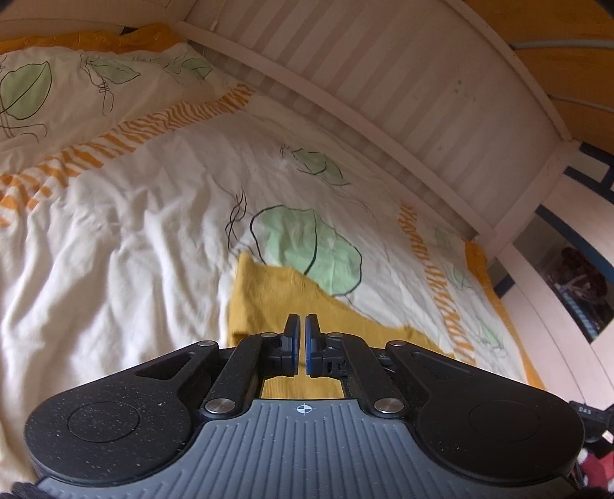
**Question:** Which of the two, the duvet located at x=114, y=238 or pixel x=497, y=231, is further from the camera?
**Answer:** I think pixel x=497, y=231.

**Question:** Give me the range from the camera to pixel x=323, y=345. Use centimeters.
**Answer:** It's about 10.5 cm away.

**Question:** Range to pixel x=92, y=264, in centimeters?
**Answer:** Roughly 22.3 cm.

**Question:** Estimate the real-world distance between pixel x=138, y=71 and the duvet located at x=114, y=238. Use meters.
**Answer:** That's roughly 0.523 m.

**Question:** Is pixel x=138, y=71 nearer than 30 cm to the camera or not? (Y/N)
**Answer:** N

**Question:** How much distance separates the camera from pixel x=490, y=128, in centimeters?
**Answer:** Pixel x=490, y=128 sits about 103.6 cm away.

